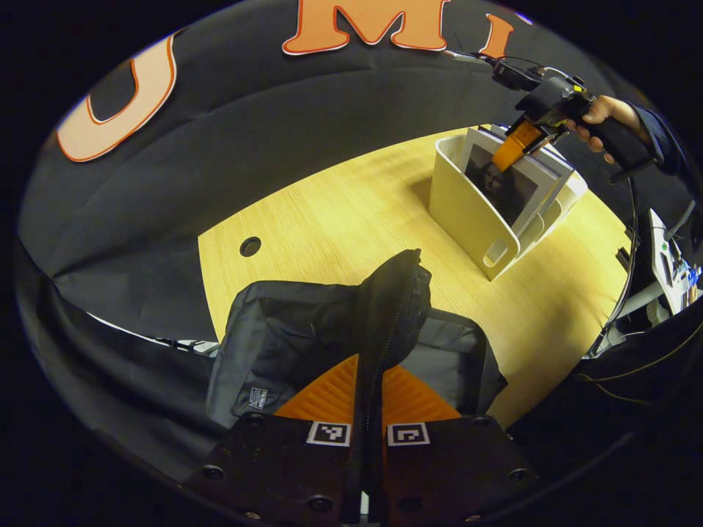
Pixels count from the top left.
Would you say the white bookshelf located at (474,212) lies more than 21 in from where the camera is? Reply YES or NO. NO
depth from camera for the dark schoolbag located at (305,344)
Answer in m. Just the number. 0.327
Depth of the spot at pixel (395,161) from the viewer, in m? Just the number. 0.584
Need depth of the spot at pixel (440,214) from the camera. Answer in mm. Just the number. 448
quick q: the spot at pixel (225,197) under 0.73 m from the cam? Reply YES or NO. YES
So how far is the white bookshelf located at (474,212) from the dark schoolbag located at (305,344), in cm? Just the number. 35.7
